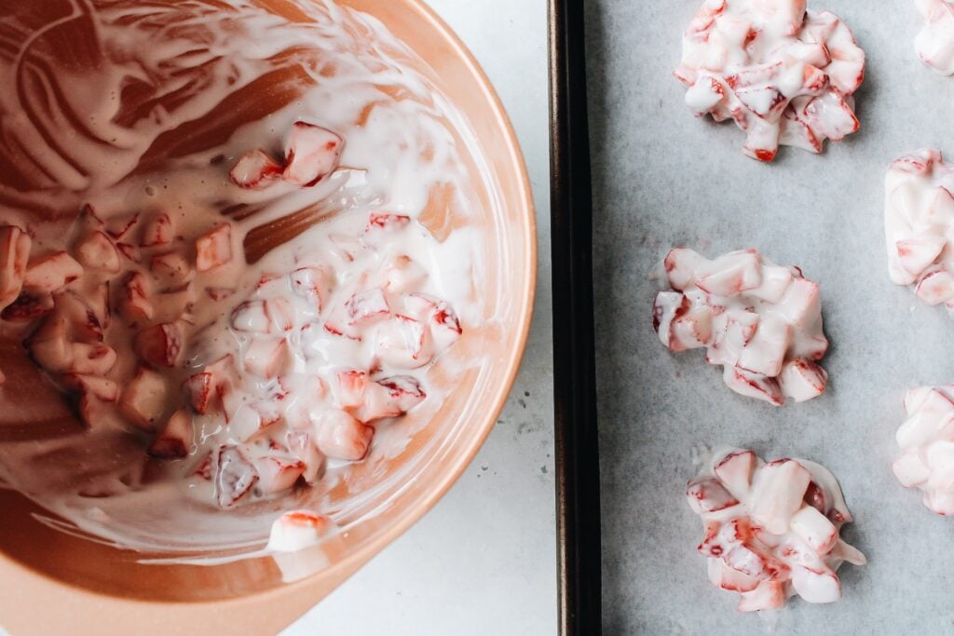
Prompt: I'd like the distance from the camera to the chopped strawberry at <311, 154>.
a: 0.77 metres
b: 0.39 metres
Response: b

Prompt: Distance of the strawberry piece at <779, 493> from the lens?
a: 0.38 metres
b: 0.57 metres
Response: a

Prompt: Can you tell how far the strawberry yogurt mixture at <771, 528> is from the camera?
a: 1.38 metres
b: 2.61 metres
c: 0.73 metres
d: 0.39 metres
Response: d

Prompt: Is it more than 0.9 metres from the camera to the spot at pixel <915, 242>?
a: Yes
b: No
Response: b

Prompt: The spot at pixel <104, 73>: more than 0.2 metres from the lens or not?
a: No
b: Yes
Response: b

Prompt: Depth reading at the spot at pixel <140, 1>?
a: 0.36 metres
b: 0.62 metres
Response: a

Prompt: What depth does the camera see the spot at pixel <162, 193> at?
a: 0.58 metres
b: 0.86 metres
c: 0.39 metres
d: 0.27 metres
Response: c

